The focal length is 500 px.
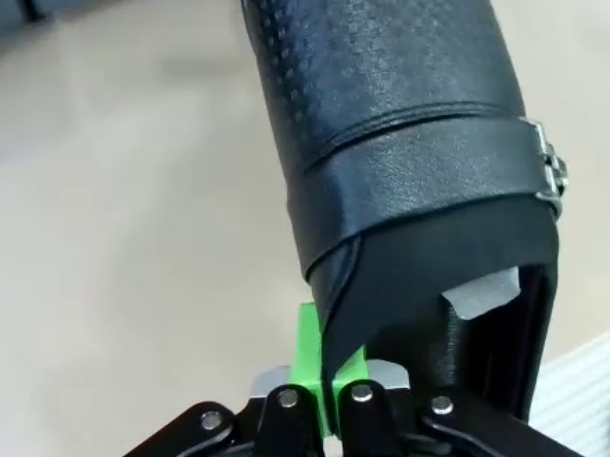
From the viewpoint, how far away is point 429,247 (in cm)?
10.5

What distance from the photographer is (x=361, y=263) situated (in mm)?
109

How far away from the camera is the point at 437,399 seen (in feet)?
0.325

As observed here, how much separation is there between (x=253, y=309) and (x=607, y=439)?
2.110ft

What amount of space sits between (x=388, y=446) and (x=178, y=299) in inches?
11.56

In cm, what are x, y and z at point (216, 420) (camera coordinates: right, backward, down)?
(-1.9, -10.2, 4.1)

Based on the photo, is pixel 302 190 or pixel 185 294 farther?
pixel 185 294

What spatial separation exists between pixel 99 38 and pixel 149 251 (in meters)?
0.153

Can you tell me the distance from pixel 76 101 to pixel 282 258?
7.20 inches

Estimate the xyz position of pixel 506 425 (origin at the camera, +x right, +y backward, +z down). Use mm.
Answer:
(39, -88, 39)

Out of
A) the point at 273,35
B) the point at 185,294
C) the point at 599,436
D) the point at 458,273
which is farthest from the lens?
the point at 599,436

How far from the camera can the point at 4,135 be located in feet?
1.024

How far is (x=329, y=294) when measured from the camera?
0.380 feet

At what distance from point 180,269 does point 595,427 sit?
653 millimetres

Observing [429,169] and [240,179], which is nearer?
[429,169]

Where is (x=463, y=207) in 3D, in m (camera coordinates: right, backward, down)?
(0.034, -0.105, -0.004)

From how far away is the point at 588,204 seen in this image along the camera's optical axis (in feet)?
1.274

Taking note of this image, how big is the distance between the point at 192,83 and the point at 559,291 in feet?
1.139

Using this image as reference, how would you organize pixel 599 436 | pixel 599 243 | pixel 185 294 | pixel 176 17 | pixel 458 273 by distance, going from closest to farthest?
1. pixel 458 273
2. pixel 176 17
3. pixel 185 294
4. pixel 599 243
5. pixel 599 436

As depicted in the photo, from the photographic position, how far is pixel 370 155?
11.1 centimetres

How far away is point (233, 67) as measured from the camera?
1.065 ft

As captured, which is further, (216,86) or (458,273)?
(216,86)

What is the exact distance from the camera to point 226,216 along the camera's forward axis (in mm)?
349
